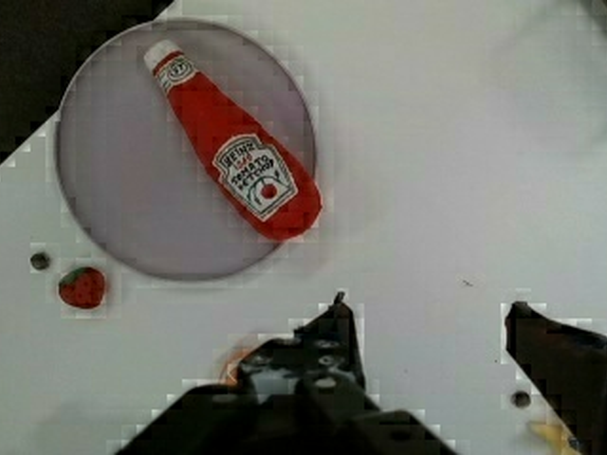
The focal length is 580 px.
> Compared with the spot at pixel (530, 91), is the spot at pixel (18, 109) farther from the camera? (yes/no)
yes
> How far back from the lens is the spot at pixel (448, 69)? (in inches) Use a full sentence.
The estimated depth of the spot at pixel (448, 69) from the camera is 22.3in.
> Range to the spot at pixel (549, 368)? (in inches) Use a full sentence.
Relative to the camera, the spot at pixel (549, 368) sits at a depth of 6.0in.
> which one is more distant the spot at pixel (38, 23) or the spot at pixel (408, 203)
Use a full sentence.
Between the spot at pixel (38, 23) and the spot at pixel (408, 203), the more distant from the lens is the spot at pixel (38, 23).
> Tell me how far it is between the spot at pixel (38, 23) and the spot at pixel (18, 109). (in inches) Use a full sentence.
Measured point to point, the spot at pixel (38, 23) and the spot at pixel (18, 109) are 7.5in apart.
